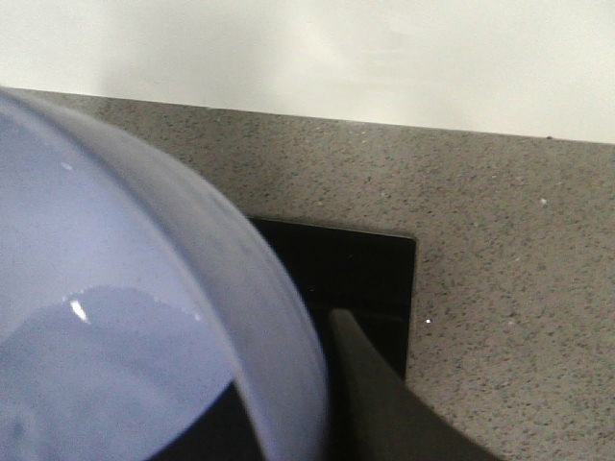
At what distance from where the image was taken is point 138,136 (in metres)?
0.43

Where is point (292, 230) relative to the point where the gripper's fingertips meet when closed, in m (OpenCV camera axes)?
(-0.016, -0.024, 0.261)

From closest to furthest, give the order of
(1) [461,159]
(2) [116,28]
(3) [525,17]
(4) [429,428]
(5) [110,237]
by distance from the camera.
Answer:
(4) [429,428] < (5) [110,237] < (3) [525,17] < (2) [116,28] < (1) [461,159]

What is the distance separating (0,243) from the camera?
0.524 feet

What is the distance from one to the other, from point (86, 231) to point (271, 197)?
0.24m

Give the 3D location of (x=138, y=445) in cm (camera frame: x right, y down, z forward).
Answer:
(-5.5, 7.2, 15.1)

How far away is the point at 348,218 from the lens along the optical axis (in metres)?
0.38

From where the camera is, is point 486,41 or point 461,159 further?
point 461,159

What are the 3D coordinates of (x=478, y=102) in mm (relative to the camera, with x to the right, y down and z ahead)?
(139, -98, 394)

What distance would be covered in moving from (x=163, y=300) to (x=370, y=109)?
29.9 cm

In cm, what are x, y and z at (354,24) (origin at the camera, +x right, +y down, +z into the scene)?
(3.0, -13.6, 32.7)

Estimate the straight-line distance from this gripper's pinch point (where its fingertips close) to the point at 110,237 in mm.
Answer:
85

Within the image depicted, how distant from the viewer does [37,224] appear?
160mm

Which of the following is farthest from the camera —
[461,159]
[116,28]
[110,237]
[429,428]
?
[461,159]

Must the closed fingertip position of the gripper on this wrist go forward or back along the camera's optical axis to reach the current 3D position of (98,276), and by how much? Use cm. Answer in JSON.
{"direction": "forward", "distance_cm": 4.8}

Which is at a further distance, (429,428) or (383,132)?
(383,132)

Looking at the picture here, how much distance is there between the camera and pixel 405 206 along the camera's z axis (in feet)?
1.27

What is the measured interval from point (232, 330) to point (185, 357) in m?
0.08

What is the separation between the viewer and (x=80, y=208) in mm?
159

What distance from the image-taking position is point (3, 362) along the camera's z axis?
16.1 cm

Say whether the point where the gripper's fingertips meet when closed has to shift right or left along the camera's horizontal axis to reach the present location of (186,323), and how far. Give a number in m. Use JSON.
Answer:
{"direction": "left", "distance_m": 0.041}

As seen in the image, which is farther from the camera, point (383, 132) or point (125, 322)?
point (383, 132)

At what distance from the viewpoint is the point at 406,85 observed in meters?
0.38

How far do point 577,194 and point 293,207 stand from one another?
0.23 m

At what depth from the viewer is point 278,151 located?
415 mm

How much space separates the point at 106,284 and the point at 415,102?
307 millimetres

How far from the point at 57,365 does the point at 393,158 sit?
1.006 feet
